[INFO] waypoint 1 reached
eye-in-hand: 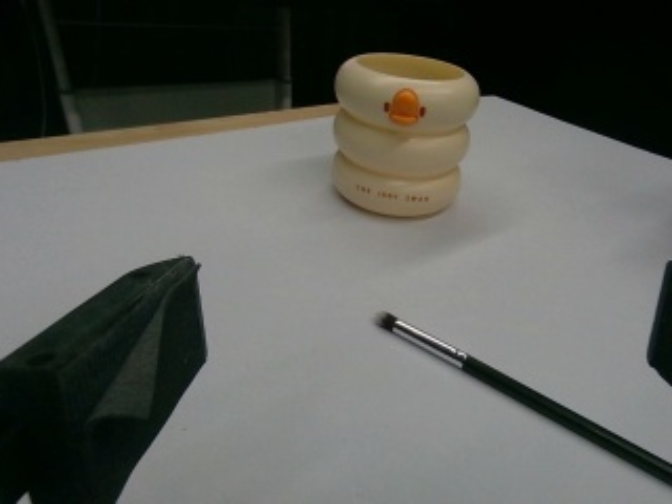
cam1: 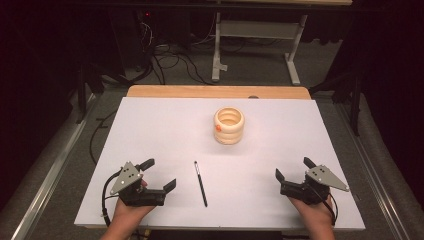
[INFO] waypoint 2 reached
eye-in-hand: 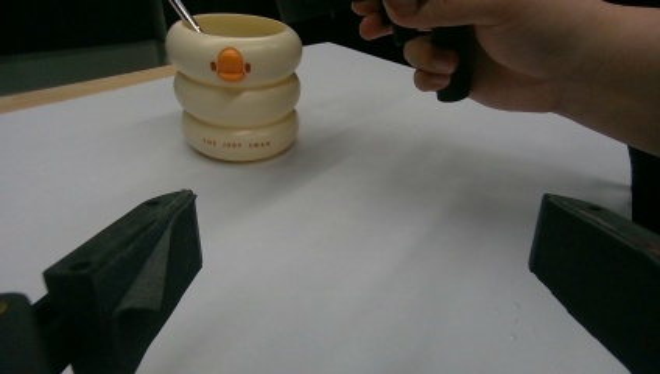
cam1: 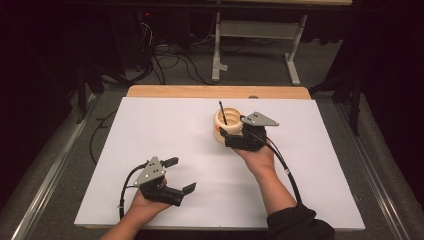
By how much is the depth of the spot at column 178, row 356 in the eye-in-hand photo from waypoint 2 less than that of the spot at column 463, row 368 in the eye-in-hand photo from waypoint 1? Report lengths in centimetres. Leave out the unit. 6
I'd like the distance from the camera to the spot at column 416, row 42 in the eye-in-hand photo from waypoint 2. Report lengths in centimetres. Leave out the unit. 23
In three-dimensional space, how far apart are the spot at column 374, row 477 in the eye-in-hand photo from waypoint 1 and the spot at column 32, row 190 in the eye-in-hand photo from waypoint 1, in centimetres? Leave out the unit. 31
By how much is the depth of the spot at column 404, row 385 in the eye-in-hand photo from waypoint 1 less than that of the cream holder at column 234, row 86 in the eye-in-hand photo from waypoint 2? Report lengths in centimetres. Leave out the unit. 3
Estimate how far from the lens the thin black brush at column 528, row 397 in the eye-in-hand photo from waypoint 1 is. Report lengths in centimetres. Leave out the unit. 20
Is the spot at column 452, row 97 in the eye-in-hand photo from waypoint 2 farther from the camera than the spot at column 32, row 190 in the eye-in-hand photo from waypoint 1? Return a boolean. False
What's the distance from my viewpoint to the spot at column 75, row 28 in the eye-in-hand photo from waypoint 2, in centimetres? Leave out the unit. 137
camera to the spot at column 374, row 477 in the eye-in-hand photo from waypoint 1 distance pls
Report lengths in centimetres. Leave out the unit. 17
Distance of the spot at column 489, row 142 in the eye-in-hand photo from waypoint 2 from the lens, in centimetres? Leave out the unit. 37
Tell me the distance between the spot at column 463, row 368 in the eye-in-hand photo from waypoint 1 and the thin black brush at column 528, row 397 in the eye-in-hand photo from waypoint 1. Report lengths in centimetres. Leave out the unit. 3
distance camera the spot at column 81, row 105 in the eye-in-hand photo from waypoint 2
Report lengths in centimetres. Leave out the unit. 35
